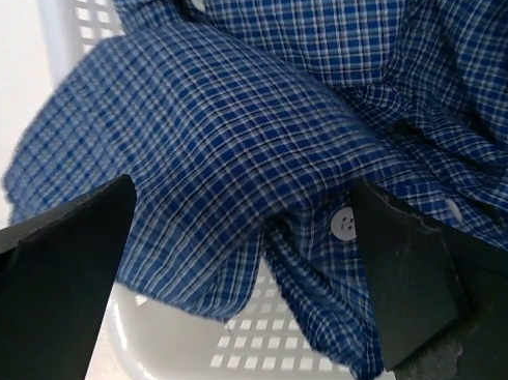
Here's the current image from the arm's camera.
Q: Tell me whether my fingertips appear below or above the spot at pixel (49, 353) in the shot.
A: above
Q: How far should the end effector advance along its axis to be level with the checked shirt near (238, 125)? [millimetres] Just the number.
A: 20
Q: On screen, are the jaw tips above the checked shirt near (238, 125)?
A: no
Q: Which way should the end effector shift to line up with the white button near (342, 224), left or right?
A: right
